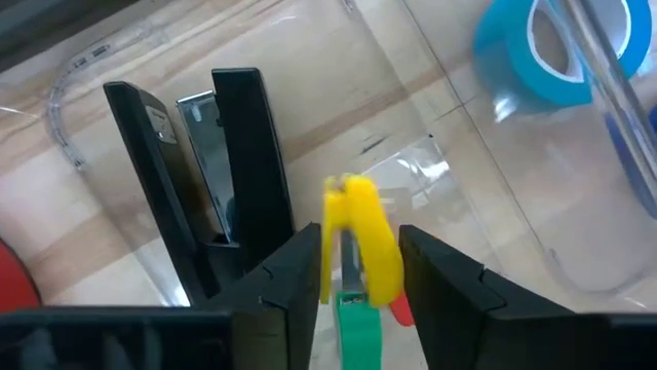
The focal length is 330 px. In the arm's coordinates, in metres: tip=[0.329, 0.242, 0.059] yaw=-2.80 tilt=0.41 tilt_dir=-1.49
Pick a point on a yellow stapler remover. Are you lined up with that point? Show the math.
Yellow stapler remover: at (361, 238)
Going straight down, the gripper lands at: (361, 245)
Gap right in the image ≈ -0.004 m
Gap up in the image ≈ 0.005 m
Image right, in the arm's axes = (cos(yaw), sin(yaw)) = (cos(-2.80), sin(-2.80)) = (-0.942, -0.335)
Image up, in the arm's axes = (-sin(yaw), cos(yaw)) = (0.335, -0.942)
Move = gap right × image right + gap up × image up = -0.004 × (-0.942, -0.335) + 0.005 × (0.335, -0.942) = (0.005, -0.003) m
Target = tip + move = (0.329, 0.242) + (0.005, -0.003) = (0.334, 0.239) m
Distance to move = √(0.005² + (-0.003)²) = 0.006 m
Lined up (within 0.02 m)? 0.006 < 0.02, so yes
